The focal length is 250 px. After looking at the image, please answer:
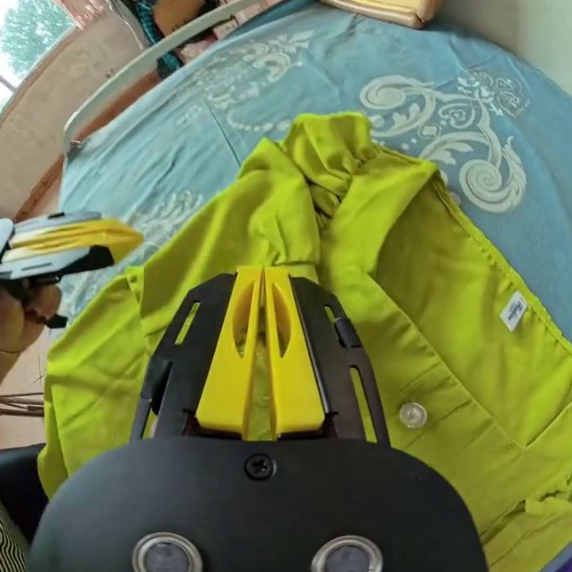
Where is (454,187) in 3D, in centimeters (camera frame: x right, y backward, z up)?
(18.6, -22.7, 10.3)

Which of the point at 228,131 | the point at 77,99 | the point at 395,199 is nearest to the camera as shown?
the point at 395,199

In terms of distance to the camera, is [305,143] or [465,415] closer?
[465,415]

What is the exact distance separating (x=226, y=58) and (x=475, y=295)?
71.8cm

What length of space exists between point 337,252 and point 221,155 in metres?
0.258

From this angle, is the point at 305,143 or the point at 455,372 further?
the point at 305,143

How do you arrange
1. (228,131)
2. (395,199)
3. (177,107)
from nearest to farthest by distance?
(395,199) < (228,131) < (177,107)

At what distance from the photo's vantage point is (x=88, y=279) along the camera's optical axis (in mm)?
345

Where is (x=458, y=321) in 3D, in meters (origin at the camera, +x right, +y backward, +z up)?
(0.148, -0.186, -0.031)

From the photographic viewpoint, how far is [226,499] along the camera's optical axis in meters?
0.039

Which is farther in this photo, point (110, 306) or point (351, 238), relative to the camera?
point (110, 306)

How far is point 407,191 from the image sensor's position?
0.661 feet

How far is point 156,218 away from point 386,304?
1.112 ft

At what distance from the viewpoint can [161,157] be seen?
394 mm

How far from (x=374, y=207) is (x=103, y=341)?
37.7cm

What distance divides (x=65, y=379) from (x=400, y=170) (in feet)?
1.788

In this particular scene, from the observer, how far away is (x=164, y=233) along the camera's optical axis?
325 millimetres

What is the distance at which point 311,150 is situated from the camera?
23.4 cm

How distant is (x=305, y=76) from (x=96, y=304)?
51.5 cm

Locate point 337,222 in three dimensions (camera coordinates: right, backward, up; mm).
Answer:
(49, -225, 58)

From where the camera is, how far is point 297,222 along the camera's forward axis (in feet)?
0.683

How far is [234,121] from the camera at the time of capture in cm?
36.4

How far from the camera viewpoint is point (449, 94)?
257 mm
